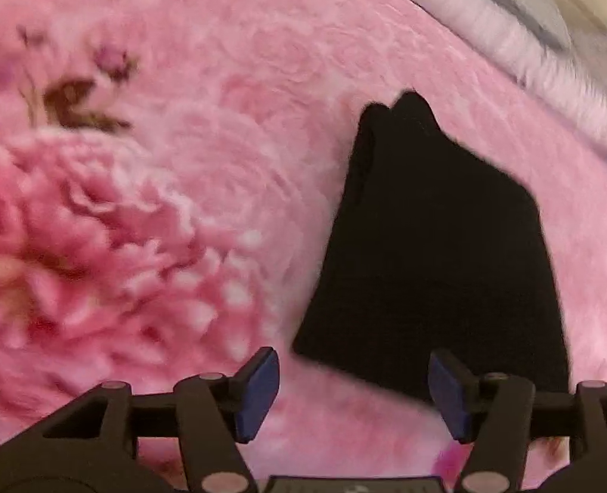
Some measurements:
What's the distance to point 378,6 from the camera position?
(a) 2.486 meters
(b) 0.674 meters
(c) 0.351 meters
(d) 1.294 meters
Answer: b
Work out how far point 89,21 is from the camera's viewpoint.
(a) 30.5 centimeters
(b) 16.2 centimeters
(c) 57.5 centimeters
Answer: a
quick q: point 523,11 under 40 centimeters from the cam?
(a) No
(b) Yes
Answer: a
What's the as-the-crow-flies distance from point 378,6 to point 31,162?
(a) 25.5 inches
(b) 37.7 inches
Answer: a
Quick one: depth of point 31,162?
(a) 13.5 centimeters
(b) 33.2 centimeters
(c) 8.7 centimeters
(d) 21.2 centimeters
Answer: d
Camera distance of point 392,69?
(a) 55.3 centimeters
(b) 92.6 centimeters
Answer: a
